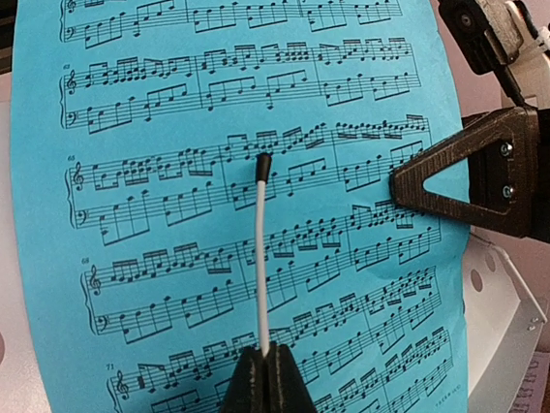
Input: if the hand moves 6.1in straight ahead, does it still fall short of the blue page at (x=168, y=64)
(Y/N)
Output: N
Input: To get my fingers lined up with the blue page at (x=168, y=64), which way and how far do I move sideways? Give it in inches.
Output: 1.5in left
